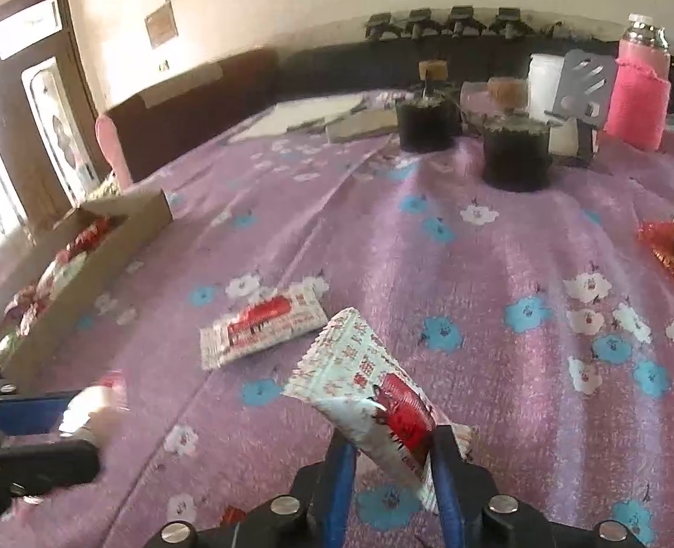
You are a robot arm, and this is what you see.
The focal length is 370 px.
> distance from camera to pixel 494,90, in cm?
25.9 centimetres
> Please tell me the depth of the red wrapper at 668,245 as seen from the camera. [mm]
182 millimetres
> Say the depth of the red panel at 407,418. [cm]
10.1 centimetres
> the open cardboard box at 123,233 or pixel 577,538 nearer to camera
pixel 577,538
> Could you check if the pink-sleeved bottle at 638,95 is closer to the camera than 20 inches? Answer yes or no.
yes
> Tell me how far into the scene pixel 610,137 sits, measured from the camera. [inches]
13.5 inches
